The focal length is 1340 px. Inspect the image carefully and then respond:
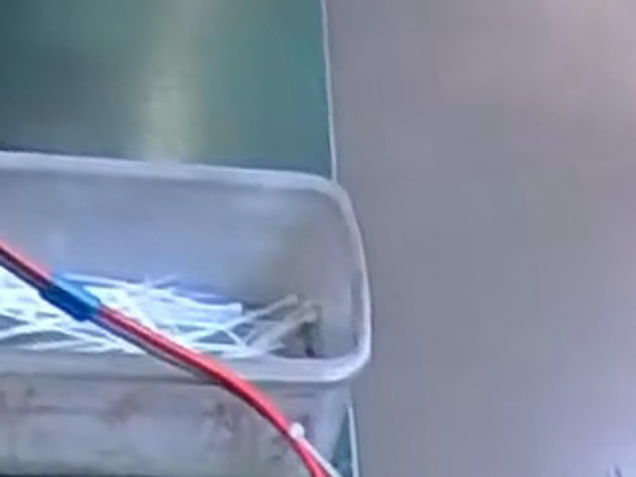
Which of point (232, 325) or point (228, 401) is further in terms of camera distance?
point (232, 325)

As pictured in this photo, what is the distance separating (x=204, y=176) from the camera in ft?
2.067

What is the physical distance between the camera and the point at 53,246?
65.5 centimetres

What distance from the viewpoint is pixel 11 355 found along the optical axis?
1.643 feet

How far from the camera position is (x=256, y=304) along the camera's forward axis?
2.125 ft

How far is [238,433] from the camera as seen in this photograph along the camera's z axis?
0.531 meters

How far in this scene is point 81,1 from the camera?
4.547ft

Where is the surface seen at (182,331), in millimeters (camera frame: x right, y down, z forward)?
(-63, 43, 630)

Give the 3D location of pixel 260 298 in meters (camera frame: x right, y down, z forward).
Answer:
(-0.028, 0.030, 0.662)

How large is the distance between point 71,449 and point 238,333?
0.117m

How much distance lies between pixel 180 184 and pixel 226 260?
1.94 inches

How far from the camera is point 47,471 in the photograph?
536 mm

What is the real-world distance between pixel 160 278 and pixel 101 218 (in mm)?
42

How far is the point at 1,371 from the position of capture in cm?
50.3

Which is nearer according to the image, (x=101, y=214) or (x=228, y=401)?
(x=228, y=401)

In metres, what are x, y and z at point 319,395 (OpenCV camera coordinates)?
(0.000, 0.060, 0.515)

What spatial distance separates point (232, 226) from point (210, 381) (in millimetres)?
155

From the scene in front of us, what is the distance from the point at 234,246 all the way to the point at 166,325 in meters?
0.051

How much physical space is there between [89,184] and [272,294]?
0.339 ft

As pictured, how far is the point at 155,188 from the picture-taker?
635mm
